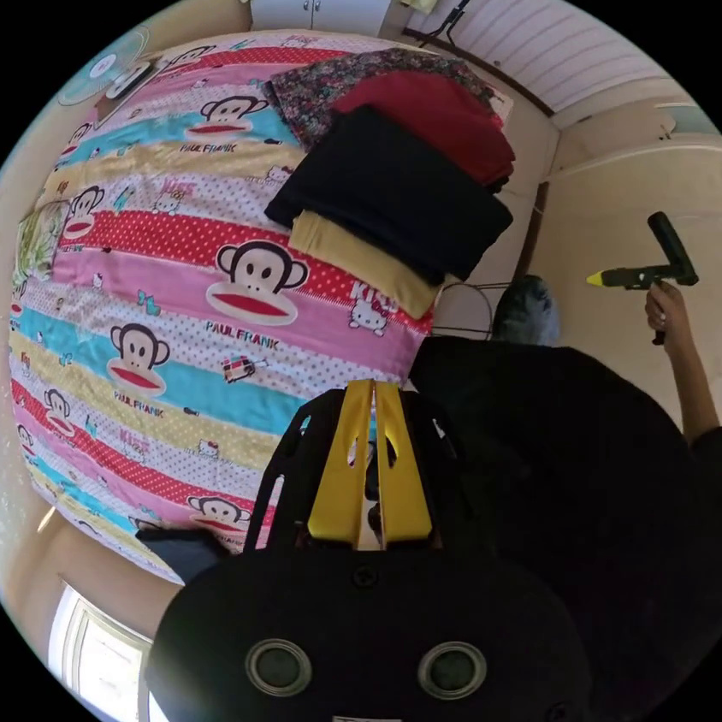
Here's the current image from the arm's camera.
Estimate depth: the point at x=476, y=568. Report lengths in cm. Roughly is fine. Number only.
4

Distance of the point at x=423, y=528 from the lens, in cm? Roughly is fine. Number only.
6

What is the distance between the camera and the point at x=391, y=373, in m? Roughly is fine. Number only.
0.49

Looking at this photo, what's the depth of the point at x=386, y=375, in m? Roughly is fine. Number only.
0.48

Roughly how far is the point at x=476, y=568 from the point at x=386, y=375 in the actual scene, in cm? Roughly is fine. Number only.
44

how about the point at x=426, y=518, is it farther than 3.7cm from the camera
yes

